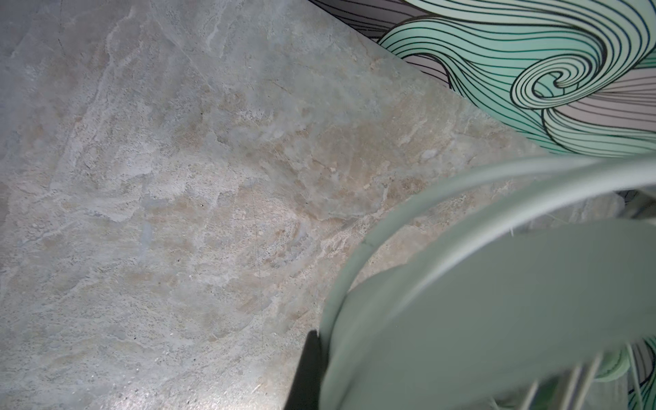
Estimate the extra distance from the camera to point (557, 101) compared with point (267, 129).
11.1 cm farther.
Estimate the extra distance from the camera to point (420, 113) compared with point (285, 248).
9.8 cm farther.
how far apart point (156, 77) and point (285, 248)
The distance is about 23.2 cm.
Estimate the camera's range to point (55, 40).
The depth is 23.2 cm.
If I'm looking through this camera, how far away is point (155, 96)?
Somewhere near 25.5 cm.
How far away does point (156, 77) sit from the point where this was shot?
25.8 cm, roughly.
